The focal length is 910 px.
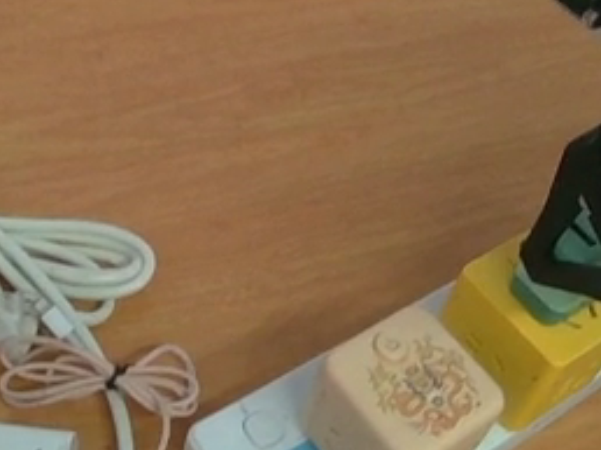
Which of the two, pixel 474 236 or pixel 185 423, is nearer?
pixel 185 423

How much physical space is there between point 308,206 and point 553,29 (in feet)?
0.91

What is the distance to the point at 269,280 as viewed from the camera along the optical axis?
1.642ft

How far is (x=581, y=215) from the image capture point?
33.9 cm

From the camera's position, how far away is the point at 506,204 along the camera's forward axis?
1.876 feet

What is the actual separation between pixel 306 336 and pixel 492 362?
0.10 meters

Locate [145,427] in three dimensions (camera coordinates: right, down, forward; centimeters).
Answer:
(-7.3, 9.5, 43.0)

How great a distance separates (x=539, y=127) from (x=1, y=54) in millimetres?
360

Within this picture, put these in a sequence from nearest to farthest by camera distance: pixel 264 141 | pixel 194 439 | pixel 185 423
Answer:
pixel 194 439 → pixel 185 423 → pixel 264 141

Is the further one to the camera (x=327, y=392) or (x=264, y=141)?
(x=264, y=141)

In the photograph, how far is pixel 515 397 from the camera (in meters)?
0.42

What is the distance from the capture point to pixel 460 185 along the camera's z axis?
1.882 ft

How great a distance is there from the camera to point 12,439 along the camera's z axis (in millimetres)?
386

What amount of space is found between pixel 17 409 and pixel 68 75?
241 mm

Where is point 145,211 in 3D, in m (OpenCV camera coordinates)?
(-0.089, -0.008, 0.517)

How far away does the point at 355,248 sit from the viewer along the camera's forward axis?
526 millimetres

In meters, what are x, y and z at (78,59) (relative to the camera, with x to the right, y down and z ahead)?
(-0.148, -0.110, 0.590)

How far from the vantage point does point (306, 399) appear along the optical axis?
0.42 metres

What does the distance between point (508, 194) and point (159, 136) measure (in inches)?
8.55

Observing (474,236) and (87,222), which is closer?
(87,222)

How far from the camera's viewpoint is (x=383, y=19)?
0.67 metres

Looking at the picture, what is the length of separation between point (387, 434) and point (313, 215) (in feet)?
0.66

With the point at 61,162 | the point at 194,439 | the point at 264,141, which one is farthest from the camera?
the point at 264,141
